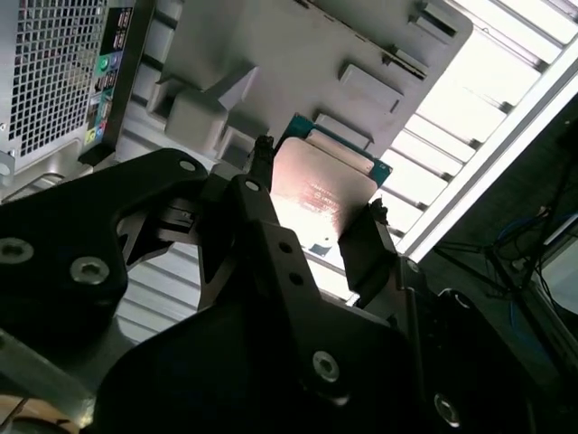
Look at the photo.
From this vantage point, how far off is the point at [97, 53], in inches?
11 in.
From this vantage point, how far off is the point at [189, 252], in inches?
17 in.
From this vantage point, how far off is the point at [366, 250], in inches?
5 in.
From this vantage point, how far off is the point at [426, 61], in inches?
12 in.
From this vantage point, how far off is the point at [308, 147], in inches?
5 in.
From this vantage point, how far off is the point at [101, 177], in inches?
3 in.
